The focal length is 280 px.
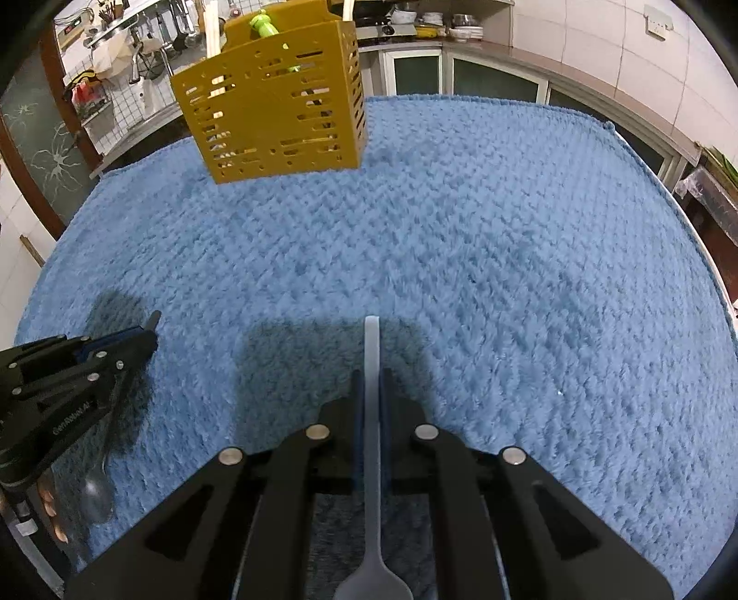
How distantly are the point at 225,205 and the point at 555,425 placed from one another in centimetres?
28.1

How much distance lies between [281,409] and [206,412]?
1.77 inches

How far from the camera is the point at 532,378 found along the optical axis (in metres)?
0.117

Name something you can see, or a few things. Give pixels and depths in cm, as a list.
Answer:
- white spoon (371,350): 12.7 cm
- blue towel (461,230): 17.1 cm

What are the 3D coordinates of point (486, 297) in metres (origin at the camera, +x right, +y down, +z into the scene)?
(0.063, -0.003, 0.144)

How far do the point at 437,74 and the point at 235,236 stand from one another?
131.9cm

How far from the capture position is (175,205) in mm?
236

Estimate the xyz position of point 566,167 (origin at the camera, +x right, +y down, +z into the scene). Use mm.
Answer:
(197, -135, 209)

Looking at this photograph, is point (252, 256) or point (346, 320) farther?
point (252, 256)

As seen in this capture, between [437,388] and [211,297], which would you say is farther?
[211,297]

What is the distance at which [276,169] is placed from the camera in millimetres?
226

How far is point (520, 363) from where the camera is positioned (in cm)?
12.2

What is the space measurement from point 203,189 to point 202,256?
0.111 meters

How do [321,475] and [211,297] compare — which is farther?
[211,297]

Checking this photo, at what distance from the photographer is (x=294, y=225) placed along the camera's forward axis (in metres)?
0.188

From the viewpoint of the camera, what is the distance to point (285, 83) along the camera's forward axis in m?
0.156

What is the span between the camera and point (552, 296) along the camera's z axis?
0.456 feet

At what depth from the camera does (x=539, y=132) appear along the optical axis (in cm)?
25.3
